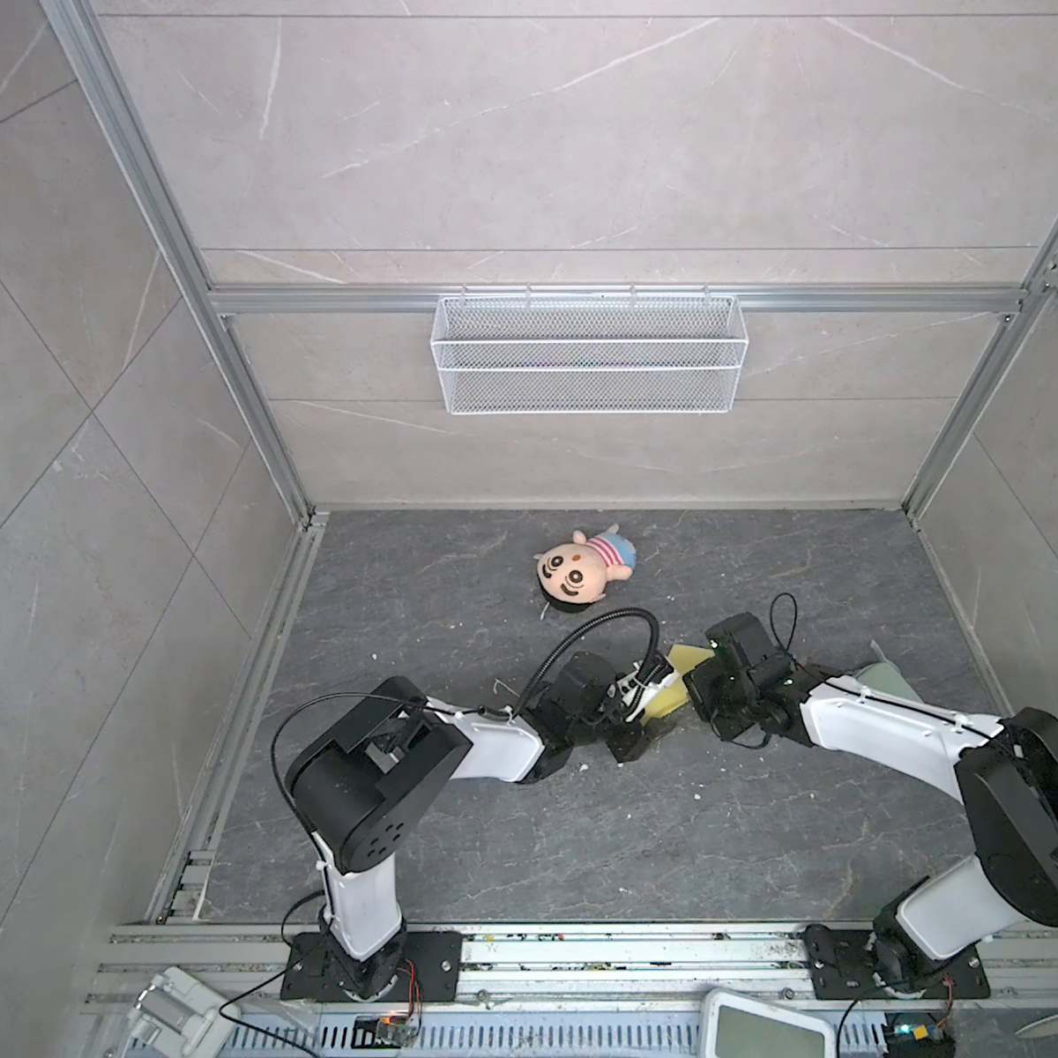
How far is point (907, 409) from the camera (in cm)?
111.3
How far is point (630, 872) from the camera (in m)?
0.820
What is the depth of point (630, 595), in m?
1.108
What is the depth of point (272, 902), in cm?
79.6
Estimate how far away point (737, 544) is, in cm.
118.0
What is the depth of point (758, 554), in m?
1.168
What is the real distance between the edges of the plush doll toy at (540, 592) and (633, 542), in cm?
18.3
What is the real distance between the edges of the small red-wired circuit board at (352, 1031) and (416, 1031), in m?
0.089
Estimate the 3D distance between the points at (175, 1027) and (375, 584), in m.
0.633
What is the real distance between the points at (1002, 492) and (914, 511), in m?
0.231
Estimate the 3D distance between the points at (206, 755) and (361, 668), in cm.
25.5
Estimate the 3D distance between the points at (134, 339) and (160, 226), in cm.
16.2
